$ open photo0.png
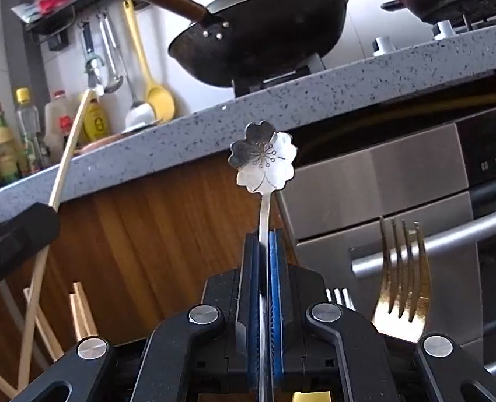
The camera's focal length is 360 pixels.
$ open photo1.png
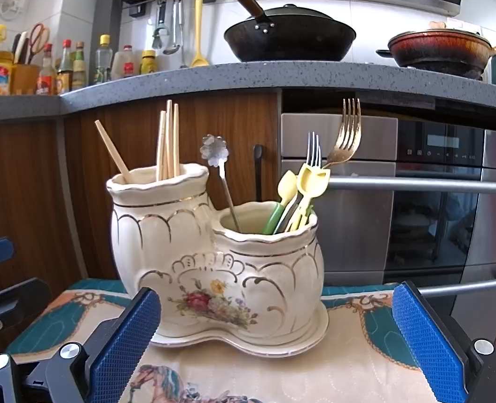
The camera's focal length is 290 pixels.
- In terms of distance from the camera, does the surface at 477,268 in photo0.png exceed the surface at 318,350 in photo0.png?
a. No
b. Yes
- b.
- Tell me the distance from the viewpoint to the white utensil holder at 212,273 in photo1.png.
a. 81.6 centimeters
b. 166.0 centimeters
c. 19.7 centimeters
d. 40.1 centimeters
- c.
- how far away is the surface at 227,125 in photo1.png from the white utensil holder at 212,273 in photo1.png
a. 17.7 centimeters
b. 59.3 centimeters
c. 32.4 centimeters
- c.
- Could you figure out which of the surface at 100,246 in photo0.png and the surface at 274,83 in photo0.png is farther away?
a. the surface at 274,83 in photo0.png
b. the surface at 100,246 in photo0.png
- a.
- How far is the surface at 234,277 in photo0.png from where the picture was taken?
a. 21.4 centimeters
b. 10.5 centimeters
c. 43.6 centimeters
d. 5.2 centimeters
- b.
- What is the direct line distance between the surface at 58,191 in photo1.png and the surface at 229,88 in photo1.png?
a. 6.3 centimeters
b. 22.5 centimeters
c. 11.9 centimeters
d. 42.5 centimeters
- d.
